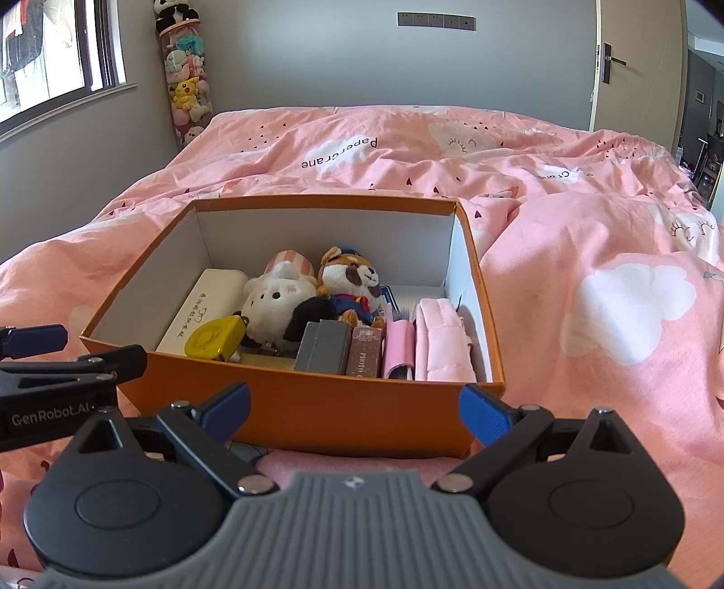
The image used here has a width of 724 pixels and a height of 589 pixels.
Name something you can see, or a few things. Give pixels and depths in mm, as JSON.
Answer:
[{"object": "white plush", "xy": [276, 303], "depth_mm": 293}, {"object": "brown box", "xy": [364, 358], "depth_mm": 254}, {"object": "yellow tape measure", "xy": [212, 340], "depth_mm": 274}, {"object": "orange box", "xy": [316, 421], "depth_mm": 211}, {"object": "cream case", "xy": [203, 308], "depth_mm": 340}, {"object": "grey box", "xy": [323, 349], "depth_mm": 242}]

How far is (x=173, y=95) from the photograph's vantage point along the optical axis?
155.7 centimetres

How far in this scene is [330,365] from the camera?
0.757ft

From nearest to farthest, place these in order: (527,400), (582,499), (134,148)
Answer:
1. (582,499)
2. (527,400)
3. (134,148)

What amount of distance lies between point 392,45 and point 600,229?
1.795m

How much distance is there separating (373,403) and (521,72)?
6.801 ft

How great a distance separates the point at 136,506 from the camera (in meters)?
0.043

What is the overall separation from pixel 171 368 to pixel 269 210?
0.213m

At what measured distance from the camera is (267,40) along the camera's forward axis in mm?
1501

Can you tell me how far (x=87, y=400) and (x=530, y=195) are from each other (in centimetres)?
67.5

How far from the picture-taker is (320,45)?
59.70 inches

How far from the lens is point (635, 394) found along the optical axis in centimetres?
20.7

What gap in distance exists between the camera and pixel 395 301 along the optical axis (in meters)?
0.380

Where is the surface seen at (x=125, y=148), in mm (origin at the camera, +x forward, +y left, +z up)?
(1397, 1279, 865)

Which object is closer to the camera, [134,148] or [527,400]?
[527,400]

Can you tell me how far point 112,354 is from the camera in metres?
0.139

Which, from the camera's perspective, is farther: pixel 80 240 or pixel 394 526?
pixel 80 240

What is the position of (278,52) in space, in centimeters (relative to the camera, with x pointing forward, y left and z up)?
(155.2, 46.9, 148.7)
